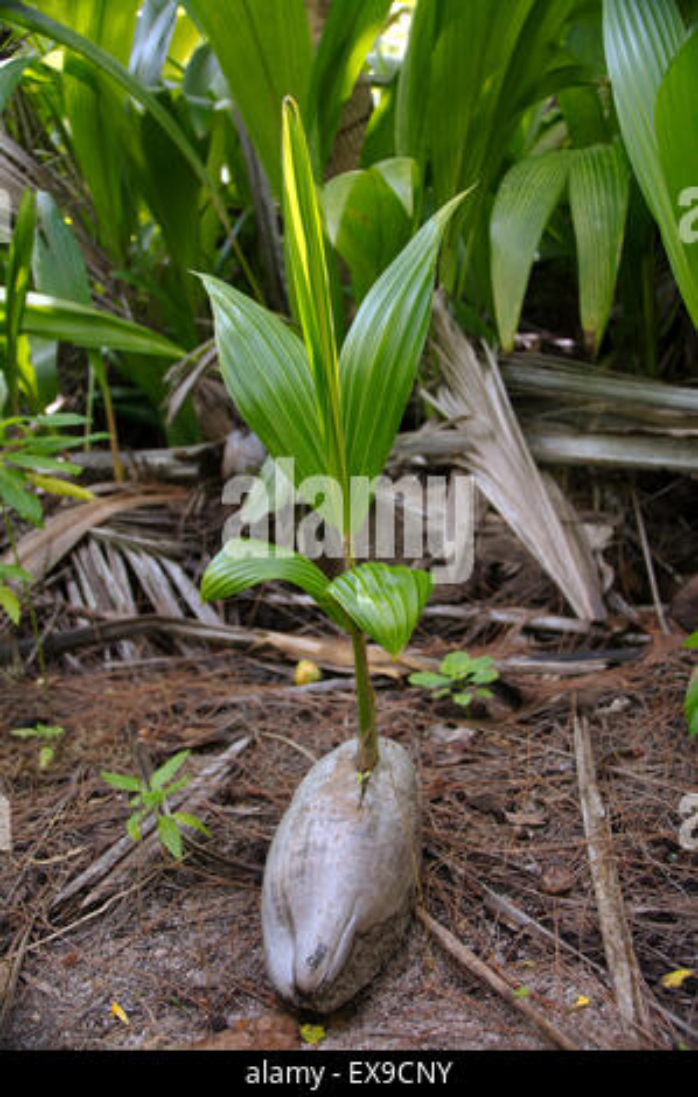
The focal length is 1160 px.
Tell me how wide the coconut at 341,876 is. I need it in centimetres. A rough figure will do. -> around 13 cm
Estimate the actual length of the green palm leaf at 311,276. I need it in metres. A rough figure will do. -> around 0.31 m
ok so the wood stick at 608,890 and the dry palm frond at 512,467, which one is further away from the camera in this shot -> the dry palm frond
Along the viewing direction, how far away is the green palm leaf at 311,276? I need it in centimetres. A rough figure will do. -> around 96 cm
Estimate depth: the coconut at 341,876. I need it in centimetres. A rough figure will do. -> around 100 cm
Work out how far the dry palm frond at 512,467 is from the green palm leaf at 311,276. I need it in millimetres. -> around 689 mm
